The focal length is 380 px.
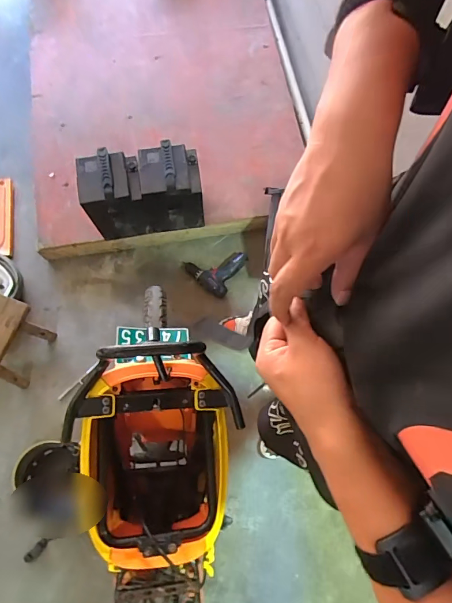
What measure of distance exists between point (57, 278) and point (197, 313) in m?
0.560

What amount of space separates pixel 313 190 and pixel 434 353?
0.130m

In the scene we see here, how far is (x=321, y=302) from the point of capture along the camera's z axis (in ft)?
1.104

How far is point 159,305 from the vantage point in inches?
40.88

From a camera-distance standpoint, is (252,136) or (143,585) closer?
(143,585)

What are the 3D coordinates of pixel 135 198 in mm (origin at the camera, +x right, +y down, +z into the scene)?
(-269, -307, 1126)

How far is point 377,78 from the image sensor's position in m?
0.239

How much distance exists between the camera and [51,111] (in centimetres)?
145.7

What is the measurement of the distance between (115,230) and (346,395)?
114.6 centimetres

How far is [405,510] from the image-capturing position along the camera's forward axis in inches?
10.27

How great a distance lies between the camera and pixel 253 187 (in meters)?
1.377

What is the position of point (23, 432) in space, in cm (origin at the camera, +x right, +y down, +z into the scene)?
(-69.0, 44.7, 128.6)

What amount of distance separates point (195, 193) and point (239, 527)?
1048mm

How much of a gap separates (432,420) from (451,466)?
0.079 feet

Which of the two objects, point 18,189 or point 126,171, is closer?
point 126,171

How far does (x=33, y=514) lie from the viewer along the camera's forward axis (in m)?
1.061

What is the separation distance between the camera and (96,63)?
5.346 feet

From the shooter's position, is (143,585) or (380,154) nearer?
(380,154)

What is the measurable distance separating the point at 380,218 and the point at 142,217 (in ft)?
3.491

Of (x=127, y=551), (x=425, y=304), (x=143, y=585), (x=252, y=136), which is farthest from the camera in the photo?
(x=252, y=136)

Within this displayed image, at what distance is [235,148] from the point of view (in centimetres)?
149.5

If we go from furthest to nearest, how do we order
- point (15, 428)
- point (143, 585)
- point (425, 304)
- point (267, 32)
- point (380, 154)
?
point (267, 32), point (15, 428), point (143, 585), point (380, 154), point (425, 304)

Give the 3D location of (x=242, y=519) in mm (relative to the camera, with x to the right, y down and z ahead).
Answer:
(52, 689, 1195)
